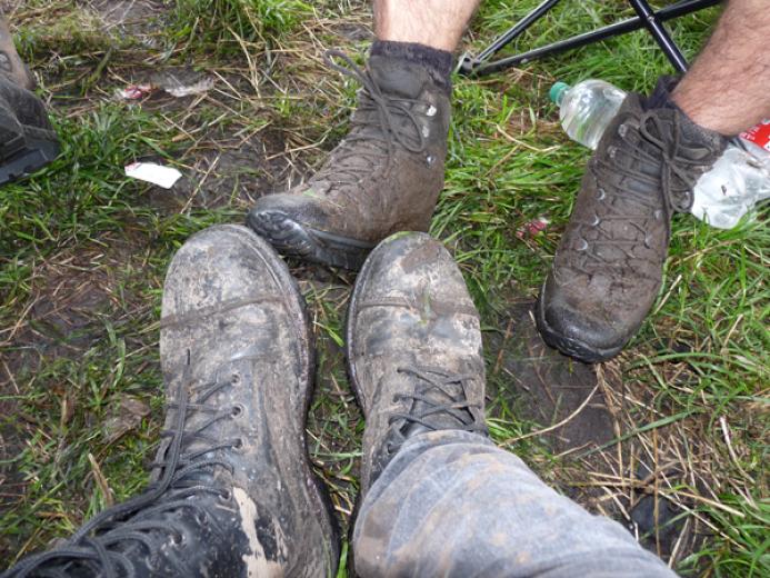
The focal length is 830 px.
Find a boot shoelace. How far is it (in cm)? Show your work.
Location: (637, 197)
Opposite edges: (590, 273), (678, 118)
Span in pixels = √((678 − 590)² + (273 − 118)²) = 178 px
Actual span ≈ 18.0 cm
Depth = focal length × actual span ÷ span in pixels = 830 × 18.0 ÷ 178 = 83.9 cm
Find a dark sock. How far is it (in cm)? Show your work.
Location: (669, 103)
Opposite edges: (655, 88), (728, 138)
Span in pixels = √((728 − 655)² + (138 − 88)²) = 88 px
Actual span ≈ 8.9 cm
Depth = focal length × actual span ÷ span in pixels = 830 × 8.9 ÷ 88 = 83.9 cm
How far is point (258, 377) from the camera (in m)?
0.772
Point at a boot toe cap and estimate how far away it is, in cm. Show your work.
Location: (580, 326)
Opposite edges: (538, 307), (622, 346)
Span in pixels = √((622 − 538)² + (346 − 307)²) = 93 px
Actual span ≈ 9.3 cm
Depth = focal length × actual span ÷ span in pixels = 830 × 9.3 ÷ 93 = 83.0 cm
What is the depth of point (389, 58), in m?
0.835
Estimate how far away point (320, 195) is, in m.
0.824
